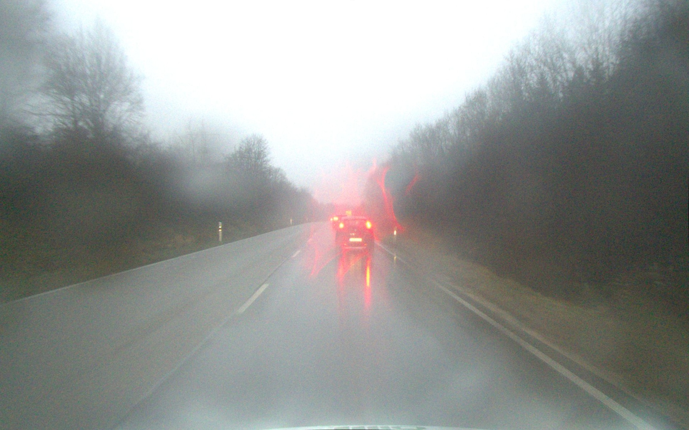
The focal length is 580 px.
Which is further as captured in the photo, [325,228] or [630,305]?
[325,228]

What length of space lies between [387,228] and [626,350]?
79.8ft

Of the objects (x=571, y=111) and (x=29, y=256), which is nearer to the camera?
(x=29, y=256)

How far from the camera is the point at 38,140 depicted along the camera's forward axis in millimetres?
22756

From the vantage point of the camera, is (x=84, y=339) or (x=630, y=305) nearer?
(x=84, y=339)

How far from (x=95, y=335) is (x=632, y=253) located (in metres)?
10.9

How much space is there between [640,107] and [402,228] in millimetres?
16621

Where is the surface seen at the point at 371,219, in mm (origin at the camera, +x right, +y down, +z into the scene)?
(890, 320, 23968)

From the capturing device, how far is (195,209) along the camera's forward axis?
42.5 meters

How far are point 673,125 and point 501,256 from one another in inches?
413

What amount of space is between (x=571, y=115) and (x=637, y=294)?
798 cm

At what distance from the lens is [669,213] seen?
13880 millimetres

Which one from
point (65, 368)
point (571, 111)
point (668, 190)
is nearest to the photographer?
point (65, 368)

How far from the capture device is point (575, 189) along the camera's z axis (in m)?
18.3

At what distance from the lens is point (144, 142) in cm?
3197

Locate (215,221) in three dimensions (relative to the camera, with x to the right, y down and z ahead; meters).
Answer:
(-7.11, 0.53, 30.53)

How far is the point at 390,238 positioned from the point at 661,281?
62.0 ft

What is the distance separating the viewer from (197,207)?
1679 inches

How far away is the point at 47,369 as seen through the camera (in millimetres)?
5858

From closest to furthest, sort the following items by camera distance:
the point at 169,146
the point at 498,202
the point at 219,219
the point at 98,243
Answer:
1. the point at 98,243
2. the point at 498,202
3. the point at 219,219
4. the point at 169,146

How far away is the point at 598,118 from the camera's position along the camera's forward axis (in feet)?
63.8

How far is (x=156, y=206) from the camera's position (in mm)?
34417

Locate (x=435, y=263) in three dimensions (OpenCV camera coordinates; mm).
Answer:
(2741, 1600, 18716)
